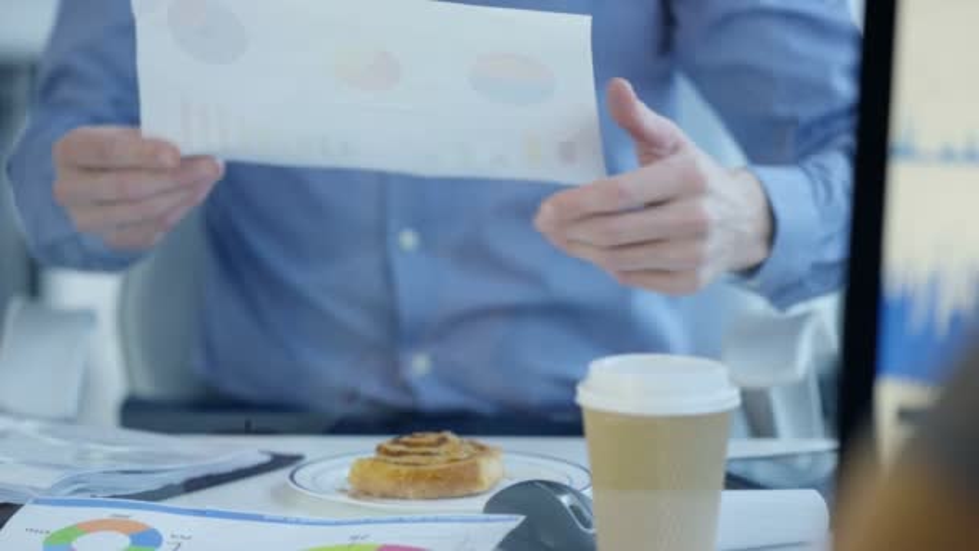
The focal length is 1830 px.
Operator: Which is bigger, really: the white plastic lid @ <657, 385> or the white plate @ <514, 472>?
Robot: The white plate
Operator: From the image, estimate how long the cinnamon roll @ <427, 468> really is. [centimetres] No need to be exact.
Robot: 10 cm
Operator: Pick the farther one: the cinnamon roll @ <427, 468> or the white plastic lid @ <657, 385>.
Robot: The cinnamon roll
